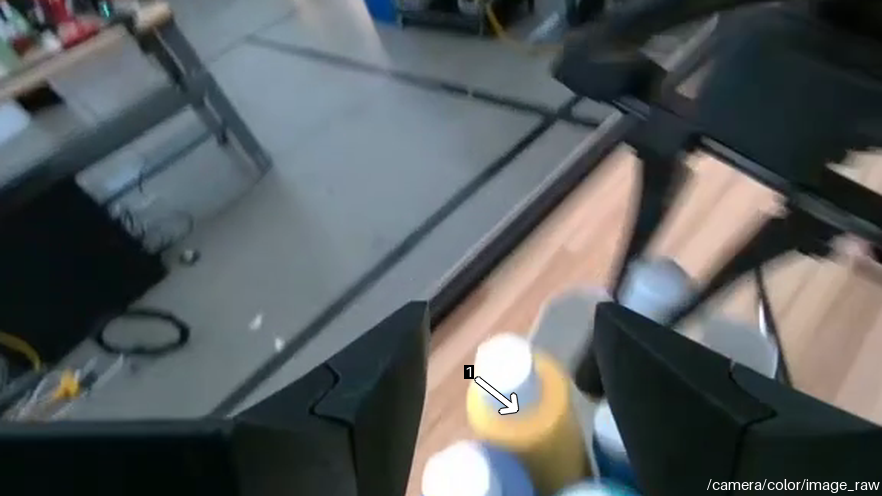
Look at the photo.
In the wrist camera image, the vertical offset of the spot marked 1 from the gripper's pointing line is 88mm down.
